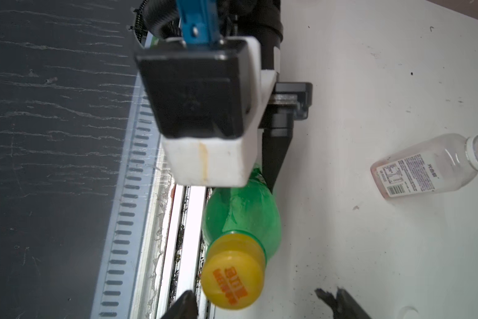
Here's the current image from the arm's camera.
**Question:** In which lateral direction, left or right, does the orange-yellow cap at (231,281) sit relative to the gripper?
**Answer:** left

